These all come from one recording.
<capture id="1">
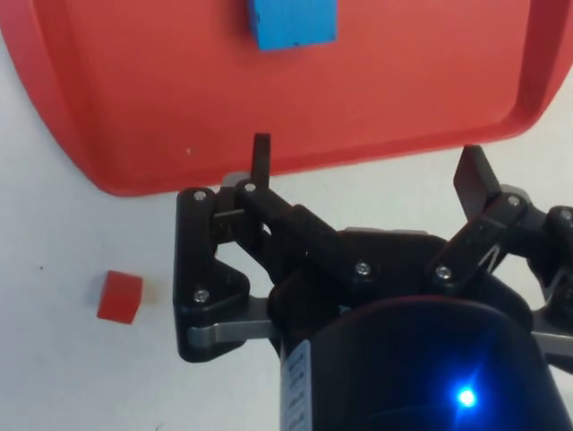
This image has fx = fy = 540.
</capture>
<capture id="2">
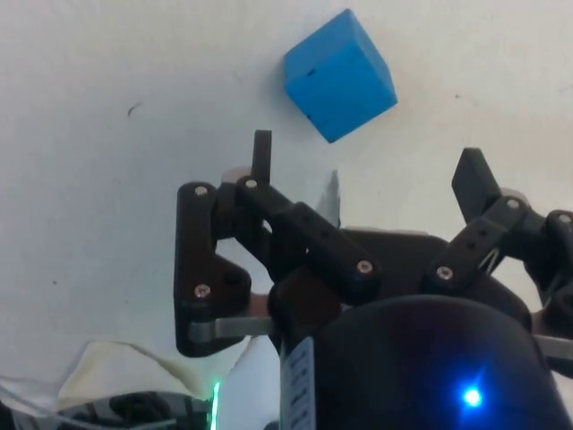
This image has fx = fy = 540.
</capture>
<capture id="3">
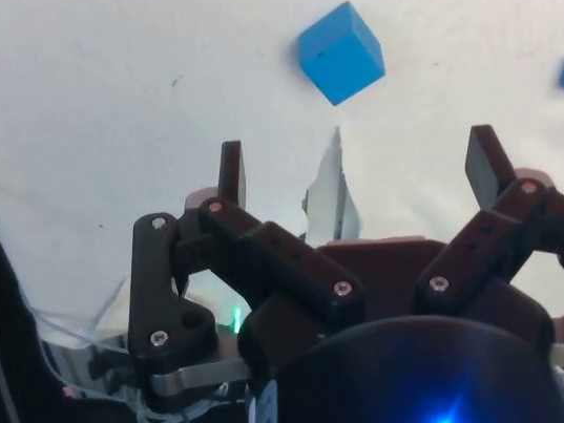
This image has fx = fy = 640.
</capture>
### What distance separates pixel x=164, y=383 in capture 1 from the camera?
532 mm

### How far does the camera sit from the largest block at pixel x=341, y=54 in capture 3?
495 mm

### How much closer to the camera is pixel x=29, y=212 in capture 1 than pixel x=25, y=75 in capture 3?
150 mm

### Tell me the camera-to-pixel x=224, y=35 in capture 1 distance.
372 mm

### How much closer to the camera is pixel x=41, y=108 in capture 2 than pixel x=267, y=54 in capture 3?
163 mm

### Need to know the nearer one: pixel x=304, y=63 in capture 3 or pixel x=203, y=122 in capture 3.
pixel x=304, y=63 in capture 3

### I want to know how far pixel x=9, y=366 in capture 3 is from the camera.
1001 mm

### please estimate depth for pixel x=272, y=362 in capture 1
542 mm

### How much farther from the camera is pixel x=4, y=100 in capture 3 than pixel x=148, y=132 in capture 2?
187 mm

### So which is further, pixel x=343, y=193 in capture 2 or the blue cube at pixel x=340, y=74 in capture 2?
pixel x=343, y=193 in capture 2

